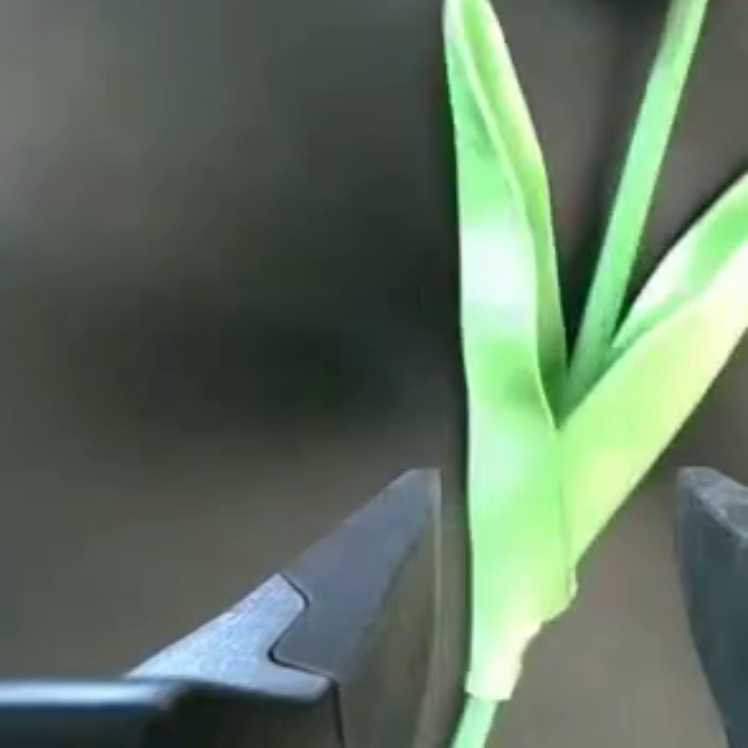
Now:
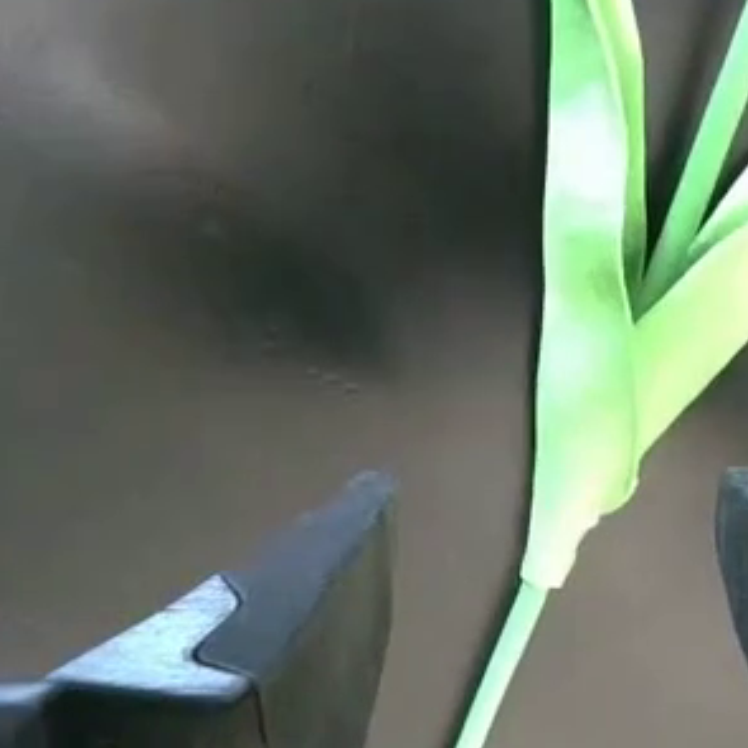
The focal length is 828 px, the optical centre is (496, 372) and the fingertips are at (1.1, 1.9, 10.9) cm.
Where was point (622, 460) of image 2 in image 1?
[559, 565]
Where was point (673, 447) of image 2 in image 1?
[608, 549]
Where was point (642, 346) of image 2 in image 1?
[567, 451]
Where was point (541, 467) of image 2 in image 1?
[478, 582]
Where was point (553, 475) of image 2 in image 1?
[492, 585]
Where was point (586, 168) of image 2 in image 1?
[496, 279]
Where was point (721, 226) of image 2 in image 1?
[634, 330]
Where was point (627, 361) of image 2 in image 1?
[554, 467]
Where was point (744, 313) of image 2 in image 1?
[665, 413]
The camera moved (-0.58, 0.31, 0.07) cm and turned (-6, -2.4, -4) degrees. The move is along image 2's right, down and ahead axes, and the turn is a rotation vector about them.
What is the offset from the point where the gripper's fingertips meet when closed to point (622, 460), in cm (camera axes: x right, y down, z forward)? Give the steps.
Match in image 1: (559, 565)
Lens distortion: small
With the camera's turn undone = (559, 565) rotated by (6, 2.4, 4) degrees = (582, 481)
Parallax in x = 582 - 622 = -40 px
Pixels from centre = 582 - 496 = 86 px
Depth = (focal length * move right - pixels from centre * move ahead) / parallax = (828 * (-0.58) - 86 * 0.07) / (-40) = (-480.24 - 6.02) / (-40) = -486.26 / (-40) = 12.2 cm
Right of the camera = (x - centre x) * depth / focal length = (622 - 496) * 12.2 / 828 = 1.9 cm
Down from the camera = (y - centre y) * depth / focal length = (460 - 372) * 12.2 / 828 = 1.3 cm
Offset = (right, down, depth) - fingertips = (1.9, 1.3, 12.2) - (1.1, 1.9, 10.9) = (0.8, -0.6, 1.3) cm
Between the fingers? maybe
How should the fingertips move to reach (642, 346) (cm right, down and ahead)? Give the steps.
Match in image 1: (567, 451)
Lens distortion: small
With the camera's turn undone = (567, 451) rotated by (6, 2.4, 4) degrees = (599, 370)
Parallax in x = 599 - 642 = -43 px
Pixels from centre = 599 - 496 = 103 px
Depth = (focal length * move right - pixels from centre * move ahead) / parallax = (828 * (-0.58) - 103 * 0.07) / (-43) = (-480.24 - 7.21) / (-43) = -487.45 / (-43) = 11.3 cm
Right of the camera = (x - centre x) * depth / focal length = (642 - 496) * 11.3 / 828 = 2.0 cm
Down from the camera = (y - centre y) * depth / focal length = (346 - 372) * 11.3 / 828 = -0.4 cm
Offset = (right, down, depth) - fingertips = (2.0, -0.4, 11.3) - (1.1, 1.9, 10.9) = (0.9, -2.3, 0.4) cm
Between the fingers? no
